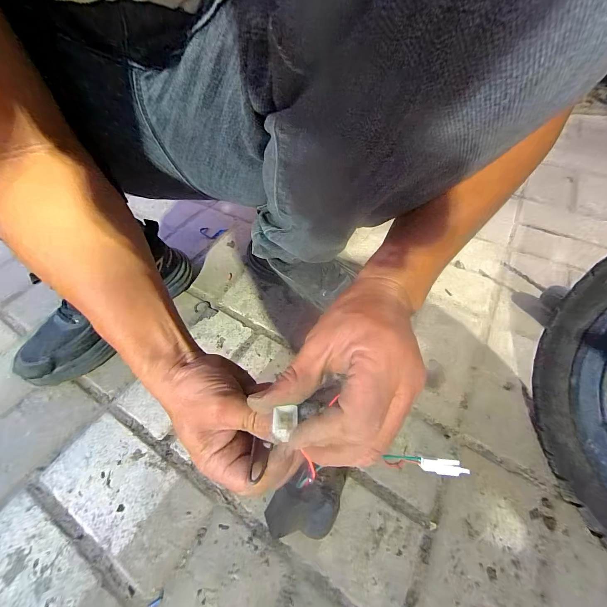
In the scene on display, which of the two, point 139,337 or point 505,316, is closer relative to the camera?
point 139,337

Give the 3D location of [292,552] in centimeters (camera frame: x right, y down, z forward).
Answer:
(-1.1, 25.0, 28.1)

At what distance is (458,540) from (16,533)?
454mm

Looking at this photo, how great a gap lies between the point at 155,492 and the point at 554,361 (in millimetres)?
473

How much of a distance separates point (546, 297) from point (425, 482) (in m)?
0.346

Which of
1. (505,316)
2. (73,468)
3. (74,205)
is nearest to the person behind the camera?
(74,205)

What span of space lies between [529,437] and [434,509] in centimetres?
15.1

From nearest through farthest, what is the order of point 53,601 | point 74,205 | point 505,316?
1. point 74,205
2. point 53,601
3. point 505,316

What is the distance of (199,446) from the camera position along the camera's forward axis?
198mm

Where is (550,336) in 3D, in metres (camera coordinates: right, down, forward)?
(0.287, 0.038, 0.326)

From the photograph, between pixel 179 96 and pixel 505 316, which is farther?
pixel 505 316

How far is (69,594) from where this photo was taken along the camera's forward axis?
263 millimetres

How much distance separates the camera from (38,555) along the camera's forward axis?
28.0 cm

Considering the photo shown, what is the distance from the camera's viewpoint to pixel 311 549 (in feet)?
0.927

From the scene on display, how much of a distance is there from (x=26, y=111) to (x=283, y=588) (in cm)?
44.9

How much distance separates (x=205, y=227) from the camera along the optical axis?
0.592 meters

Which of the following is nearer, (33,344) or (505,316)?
(33,344)

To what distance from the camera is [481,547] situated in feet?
0.909

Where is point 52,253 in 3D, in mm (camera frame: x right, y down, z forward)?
(-191, -38, 213)

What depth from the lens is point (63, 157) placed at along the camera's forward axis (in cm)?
22.2

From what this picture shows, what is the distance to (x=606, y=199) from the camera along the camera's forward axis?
2.121 feet

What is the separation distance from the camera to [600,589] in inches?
10.09

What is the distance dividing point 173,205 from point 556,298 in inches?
29.44
